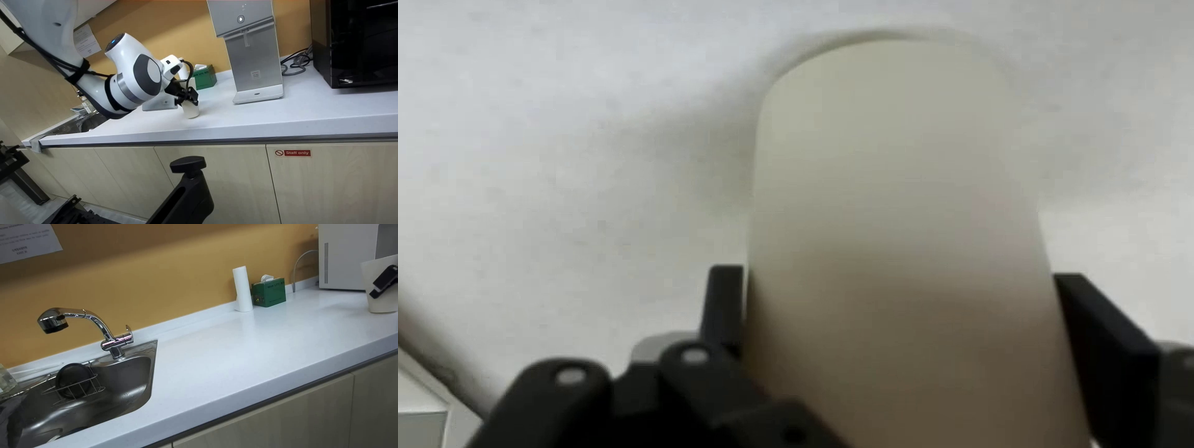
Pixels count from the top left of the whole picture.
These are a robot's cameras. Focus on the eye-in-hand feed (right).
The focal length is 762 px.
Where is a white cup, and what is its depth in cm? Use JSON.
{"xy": [901, 210], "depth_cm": 13.4}
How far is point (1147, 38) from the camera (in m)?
0.172
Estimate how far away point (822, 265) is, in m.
0.134
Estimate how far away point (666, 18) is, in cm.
16.4
